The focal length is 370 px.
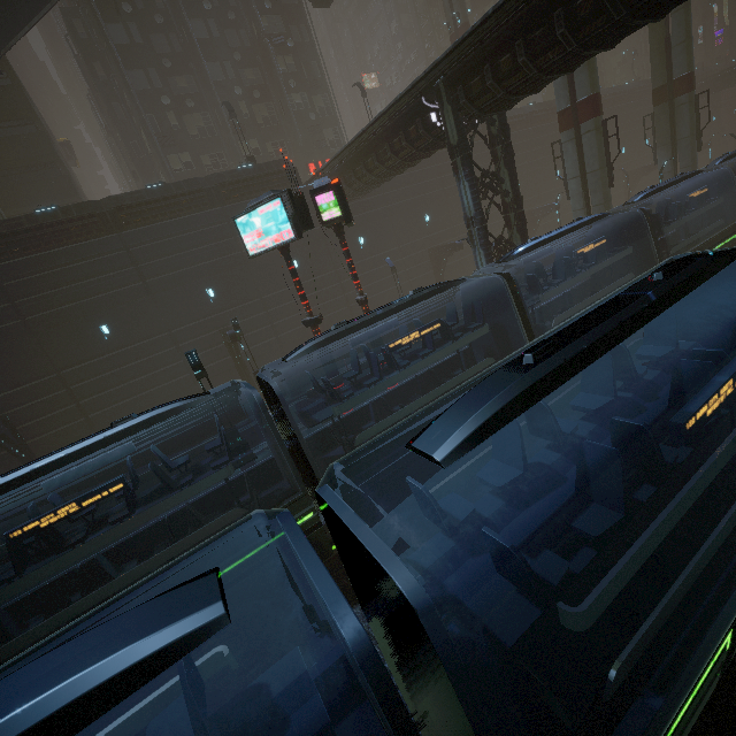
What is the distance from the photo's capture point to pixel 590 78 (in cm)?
1892

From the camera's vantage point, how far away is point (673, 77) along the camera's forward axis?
941 inches

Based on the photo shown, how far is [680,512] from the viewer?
3.76 metres

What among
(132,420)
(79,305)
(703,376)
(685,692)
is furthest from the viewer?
(79,305)

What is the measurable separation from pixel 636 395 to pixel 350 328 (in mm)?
6490

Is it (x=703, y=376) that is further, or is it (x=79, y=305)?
(x=79, y=305)

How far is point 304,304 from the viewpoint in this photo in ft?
46.7

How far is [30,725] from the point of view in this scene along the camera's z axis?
2.02 meters

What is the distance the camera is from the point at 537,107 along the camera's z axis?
1416 inches

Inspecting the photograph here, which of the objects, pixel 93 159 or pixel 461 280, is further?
pixel 93 159

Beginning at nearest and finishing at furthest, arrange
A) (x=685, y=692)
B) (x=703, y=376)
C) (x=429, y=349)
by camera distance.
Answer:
(x=685, y=692)
(x=703, y=376)
(x=429, y=349)

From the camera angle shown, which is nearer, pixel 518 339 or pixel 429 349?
pixel 429 349

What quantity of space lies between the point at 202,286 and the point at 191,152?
593 inches

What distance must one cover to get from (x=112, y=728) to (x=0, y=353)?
76.6ft

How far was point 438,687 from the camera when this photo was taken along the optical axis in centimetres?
284

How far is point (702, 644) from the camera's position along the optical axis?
12.3 feet

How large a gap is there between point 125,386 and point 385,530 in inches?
736

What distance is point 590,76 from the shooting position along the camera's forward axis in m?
18.9

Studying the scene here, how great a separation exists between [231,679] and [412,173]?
1243 inches

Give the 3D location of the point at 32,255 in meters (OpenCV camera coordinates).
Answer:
(-17.45, -5.84, 19.16)

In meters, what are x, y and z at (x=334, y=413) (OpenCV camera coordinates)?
(-0.86, 1.15, 9.32)

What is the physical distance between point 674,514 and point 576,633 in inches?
92.9

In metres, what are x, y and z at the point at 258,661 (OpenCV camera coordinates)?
(-2.59, 6.92, 8.67)
